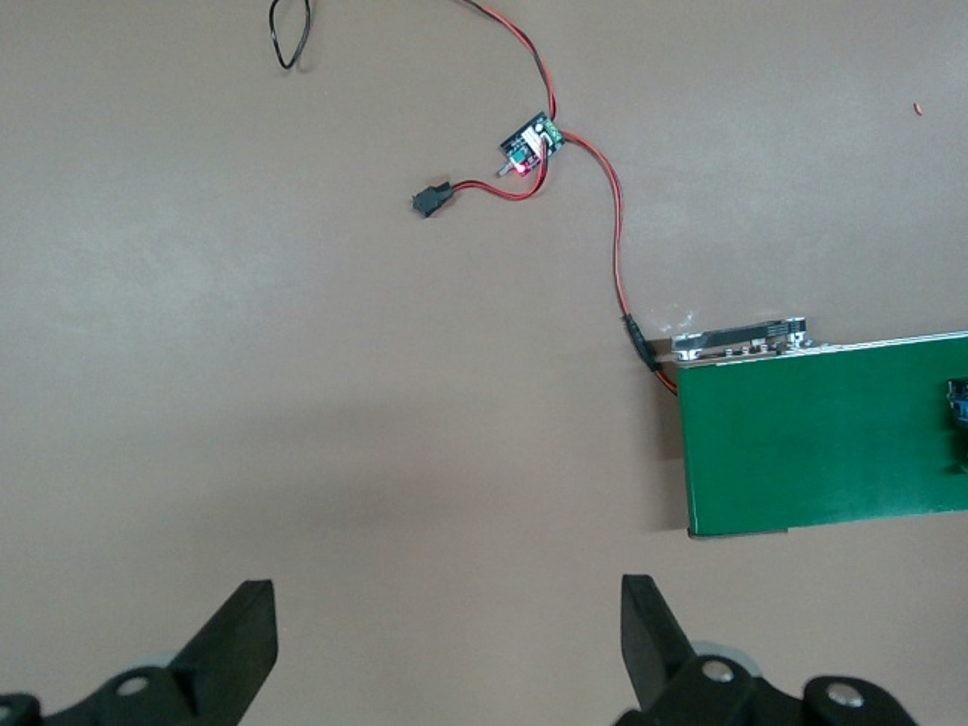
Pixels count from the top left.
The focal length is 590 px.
In the wrist view, how should the gripper be shifted to sit in line with the black connector seen at 431,197?
A: left by 4.3 centimetres, down by 18.7 centimetres B: right by 4.3 centimetres, up by 18.7 centimetres C: right by 4.3 centimetres, down by 18.7 centimetres D: left by 4.3 centimetres, up by 18.7 centimetres

D

The black connector seen at 431,197 — depth?
A: 84.7 centimetres B: 53.7 centimetres

B

